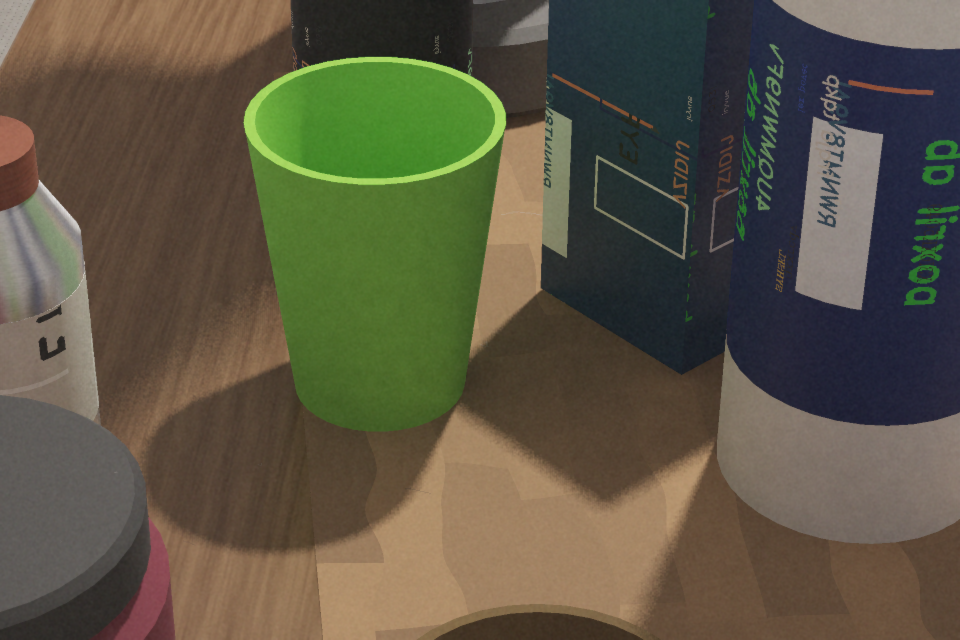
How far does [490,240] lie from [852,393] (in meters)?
0.185

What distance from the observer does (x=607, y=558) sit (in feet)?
2.010

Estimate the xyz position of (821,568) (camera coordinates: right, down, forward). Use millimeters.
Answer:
(91, 67, 610)

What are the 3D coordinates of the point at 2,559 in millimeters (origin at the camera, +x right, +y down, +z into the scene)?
(-83, 42, 399)

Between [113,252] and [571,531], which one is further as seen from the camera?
[113,252]

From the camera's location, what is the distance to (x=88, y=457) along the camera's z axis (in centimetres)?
42.3

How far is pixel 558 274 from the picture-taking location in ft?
2.331

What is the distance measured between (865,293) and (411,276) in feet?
0.412

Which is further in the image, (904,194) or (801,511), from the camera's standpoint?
(801,511)

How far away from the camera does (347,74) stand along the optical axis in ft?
2.156

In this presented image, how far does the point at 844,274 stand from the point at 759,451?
0.068 meters

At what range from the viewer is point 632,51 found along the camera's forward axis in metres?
0.644

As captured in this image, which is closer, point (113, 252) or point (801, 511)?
point (801, 511)

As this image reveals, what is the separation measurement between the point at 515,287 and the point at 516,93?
108 millimetres

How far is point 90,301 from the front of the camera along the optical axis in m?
0.714

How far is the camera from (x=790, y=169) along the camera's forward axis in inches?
22.39

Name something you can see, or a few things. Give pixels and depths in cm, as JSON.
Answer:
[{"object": "cup", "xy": [377, 241], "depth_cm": 61.2}]

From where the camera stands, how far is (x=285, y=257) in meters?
0.631
